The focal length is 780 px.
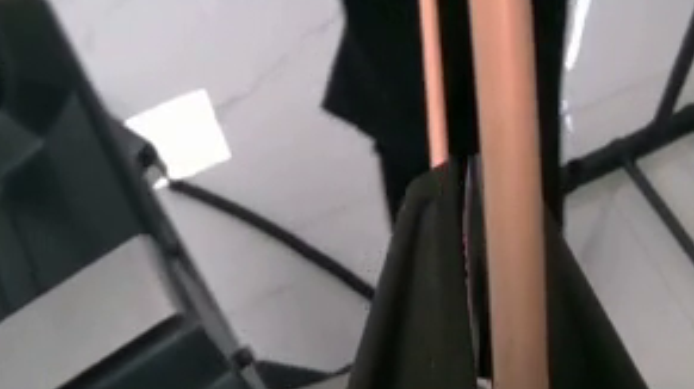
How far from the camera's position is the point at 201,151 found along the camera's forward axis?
1.352 meters

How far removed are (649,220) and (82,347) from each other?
100.8cm

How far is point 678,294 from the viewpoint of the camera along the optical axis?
1.140 meters

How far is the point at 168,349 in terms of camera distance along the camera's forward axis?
1.314 feet

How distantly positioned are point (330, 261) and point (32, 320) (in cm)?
82.6

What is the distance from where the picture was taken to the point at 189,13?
1.495 metres

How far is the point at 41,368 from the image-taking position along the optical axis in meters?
0.404

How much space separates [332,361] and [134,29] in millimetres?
754

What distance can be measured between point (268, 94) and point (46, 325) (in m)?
1.008

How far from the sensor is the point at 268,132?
4.442ft

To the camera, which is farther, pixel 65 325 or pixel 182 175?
pixel 182 175

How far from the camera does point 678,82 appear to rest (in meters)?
1.100

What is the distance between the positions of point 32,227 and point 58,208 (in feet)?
0.057

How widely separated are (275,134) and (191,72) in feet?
0.701

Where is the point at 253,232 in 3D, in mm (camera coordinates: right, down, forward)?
(-148, 62, 1270)

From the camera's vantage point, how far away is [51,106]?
47.0 centimetres

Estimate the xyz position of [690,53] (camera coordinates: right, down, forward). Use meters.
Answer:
(0.474, -0.194, 1.038)

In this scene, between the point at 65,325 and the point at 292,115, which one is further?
the point at 292,115

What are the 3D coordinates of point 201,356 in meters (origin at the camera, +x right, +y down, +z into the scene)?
(-0.074, 0.084, 0.403)

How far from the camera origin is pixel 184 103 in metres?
1.404

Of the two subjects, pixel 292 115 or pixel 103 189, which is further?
pixel 292 115
